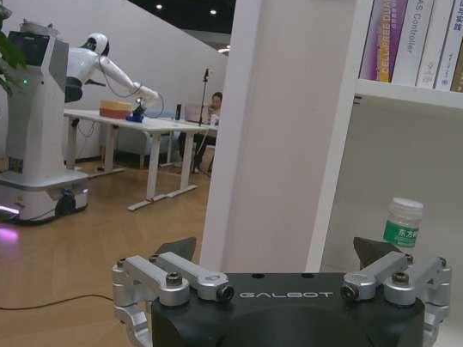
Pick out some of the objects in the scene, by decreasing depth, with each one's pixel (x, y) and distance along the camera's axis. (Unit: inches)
- laptop: [191, 111], 179.6 in
- orange box: [115, 109], 120.5 in
- white plastic bottle: [404, 219], 16.9 in

